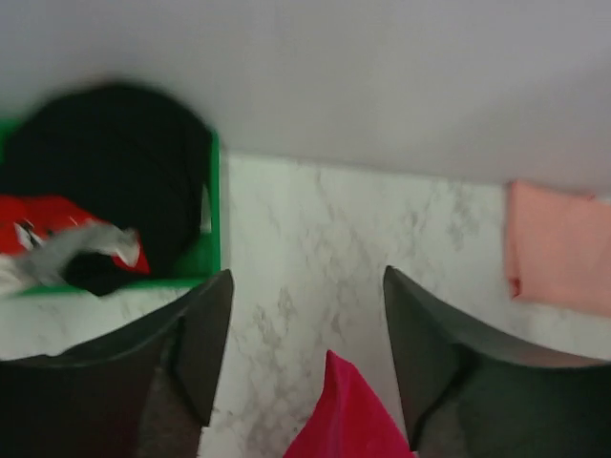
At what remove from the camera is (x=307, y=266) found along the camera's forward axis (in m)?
0.595

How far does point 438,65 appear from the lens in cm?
43.5

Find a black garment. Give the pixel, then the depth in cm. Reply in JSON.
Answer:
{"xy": [105, 161], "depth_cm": 39.3}

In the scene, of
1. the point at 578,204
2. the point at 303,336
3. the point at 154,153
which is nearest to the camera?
the point at 154,153

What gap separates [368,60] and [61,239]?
406mm

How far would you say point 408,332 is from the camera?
0.112m

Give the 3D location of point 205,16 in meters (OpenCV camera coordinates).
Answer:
(-0.109, -0.222, 0.384)

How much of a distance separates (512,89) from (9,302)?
0.714 m

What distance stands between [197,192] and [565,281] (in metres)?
0.633

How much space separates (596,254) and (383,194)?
41.4 centimetres

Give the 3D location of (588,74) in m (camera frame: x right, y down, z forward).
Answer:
(0.330, -0.185, 0.439)

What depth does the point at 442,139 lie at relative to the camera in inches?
22.73

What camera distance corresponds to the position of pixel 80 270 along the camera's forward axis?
45.9 centimetres

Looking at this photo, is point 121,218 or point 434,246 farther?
point 434,246

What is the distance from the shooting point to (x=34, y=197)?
15.24 inches

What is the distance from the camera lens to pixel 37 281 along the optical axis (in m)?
0.453

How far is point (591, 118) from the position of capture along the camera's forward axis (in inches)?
20.28

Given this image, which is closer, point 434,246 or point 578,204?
point 434,246
